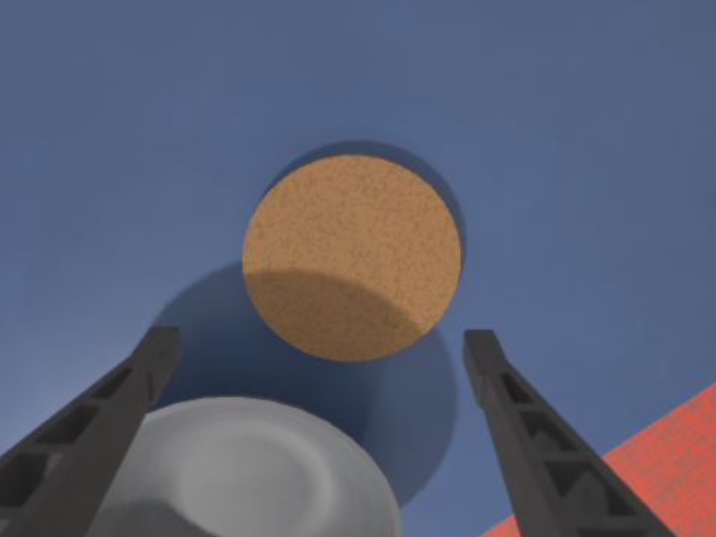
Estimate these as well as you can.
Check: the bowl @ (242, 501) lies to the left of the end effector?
Yep.

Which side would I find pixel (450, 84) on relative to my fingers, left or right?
Right.

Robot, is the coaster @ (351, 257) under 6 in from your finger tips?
Yep.

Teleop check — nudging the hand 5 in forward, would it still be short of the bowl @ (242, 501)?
Nope.

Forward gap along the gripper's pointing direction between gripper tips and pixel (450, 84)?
86 mm.

